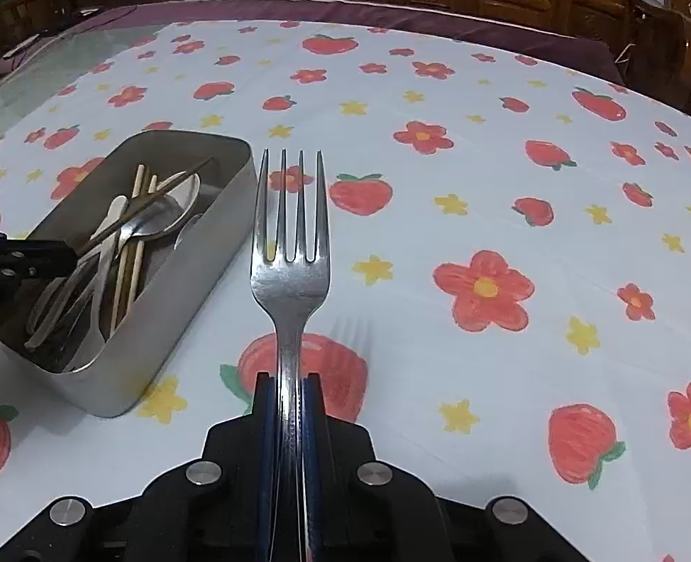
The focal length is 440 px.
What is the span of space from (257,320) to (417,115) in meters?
0.28

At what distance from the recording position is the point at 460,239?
0.31m

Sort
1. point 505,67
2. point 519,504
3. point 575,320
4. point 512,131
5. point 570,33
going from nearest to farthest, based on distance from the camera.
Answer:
point 519,504 < point 575,320 < point 512,131 < point 505,67 < point 570,33

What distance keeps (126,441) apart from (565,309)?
0.29 metres

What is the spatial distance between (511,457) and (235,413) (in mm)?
152

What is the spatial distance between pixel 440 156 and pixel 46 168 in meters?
0.42

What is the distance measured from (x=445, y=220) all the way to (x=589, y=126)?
0.897 ft

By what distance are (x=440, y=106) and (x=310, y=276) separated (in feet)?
1.19

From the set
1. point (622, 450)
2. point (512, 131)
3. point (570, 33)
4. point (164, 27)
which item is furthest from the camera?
point (570, 33)

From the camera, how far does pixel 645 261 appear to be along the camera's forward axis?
29.8 centimetres

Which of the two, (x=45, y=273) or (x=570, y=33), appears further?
(x=570, y=33)

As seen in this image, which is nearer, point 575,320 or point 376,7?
point 575,320

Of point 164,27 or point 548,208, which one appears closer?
point 548,208

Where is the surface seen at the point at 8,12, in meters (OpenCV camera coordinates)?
(-1.324, -1.118, 1.122)

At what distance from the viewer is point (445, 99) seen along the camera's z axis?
45.0 cm

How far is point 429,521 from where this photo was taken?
2.68 inches

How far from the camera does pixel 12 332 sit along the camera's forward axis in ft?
0.77

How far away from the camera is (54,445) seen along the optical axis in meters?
0.20

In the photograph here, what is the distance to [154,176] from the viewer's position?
326mm

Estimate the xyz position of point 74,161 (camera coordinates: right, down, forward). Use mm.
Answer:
(-289, -131, 395)

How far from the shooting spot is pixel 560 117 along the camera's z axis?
1.436 feet

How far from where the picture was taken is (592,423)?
21.8 cm

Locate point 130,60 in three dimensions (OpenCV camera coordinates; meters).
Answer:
(-0.343, -0.366, 0.589)
